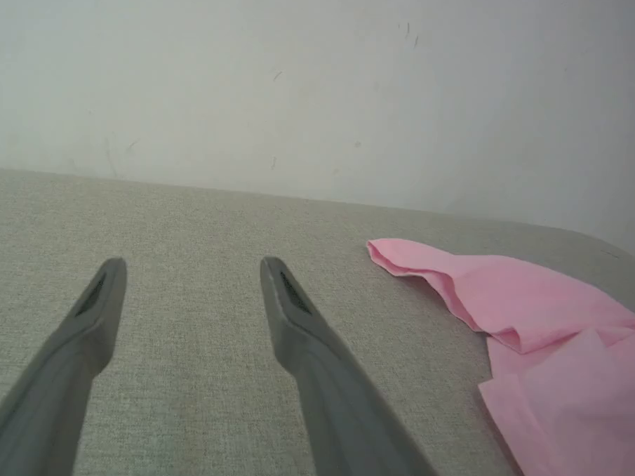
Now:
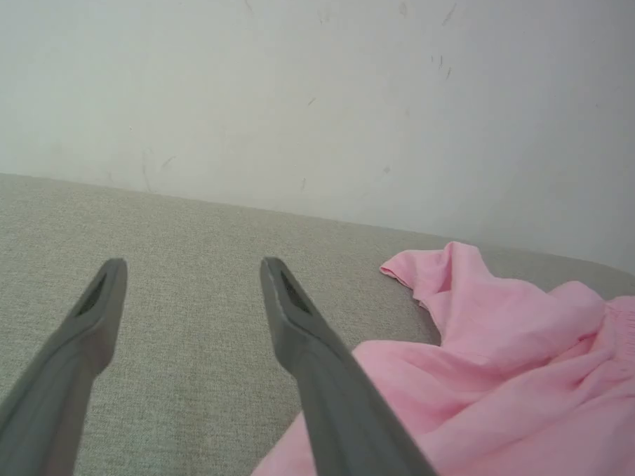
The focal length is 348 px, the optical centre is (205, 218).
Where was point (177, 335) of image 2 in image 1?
[126, 329]
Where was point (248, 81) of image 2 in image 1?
[210, 56]
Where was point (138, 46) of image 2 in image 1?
[91, 23]
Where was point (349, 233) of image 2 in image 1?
[317, 211]
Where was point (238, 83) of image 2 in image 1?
[199, 59]
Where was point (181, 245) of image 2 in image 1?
[138, 232]
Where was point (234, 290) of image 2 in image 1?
[191, 277]
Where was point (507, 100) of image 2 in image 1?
[476, 68]
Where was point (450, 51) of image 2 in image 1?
[417, 19]
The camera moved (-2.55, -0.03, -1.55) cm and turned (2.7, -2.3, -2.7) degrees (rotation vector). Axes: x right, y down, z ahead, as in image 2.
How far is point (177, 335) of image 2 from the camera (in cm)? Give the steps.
Match in image 1: (126, 329)
Lens distortion: small
Corrected for the turn = (126, 329) rotated by (-2.7, 2.3, 2.7) degrees = (134, 343)
Disparity in x = 134 - 177 = -43 px
Pixels from centre = 134 - 205 = -71 px
Depth = (focal length × move right - pixels from centre × move ahead) / disparity = (348 × (-2.55) - (-71) × (-1.55)) / (-43) = (-887.4 - 110.05) / (-43) = -997.45 / (-43) = 23.2 cm
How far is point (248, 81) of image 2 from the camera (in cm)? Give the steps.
Match in image 1: (210, 56)
Lens distortion: small
Corrected for the turn = (210, 56) rotated by (-2.7, 2.3, 2.7) degrees = (231, 76)
Disparity in x = 231 - 248 = -17 px
Pixels from centre = 231 - 205 = 26 px
Depth = (focal length × move right - pixels from centre × move ahead) / disparity = (348 × (-2.55) - 26 × (-1.55)) / (-17) = (-887.4 - (-40.3)) / (-17) = -847.1 / (-17) = 49.8 cm
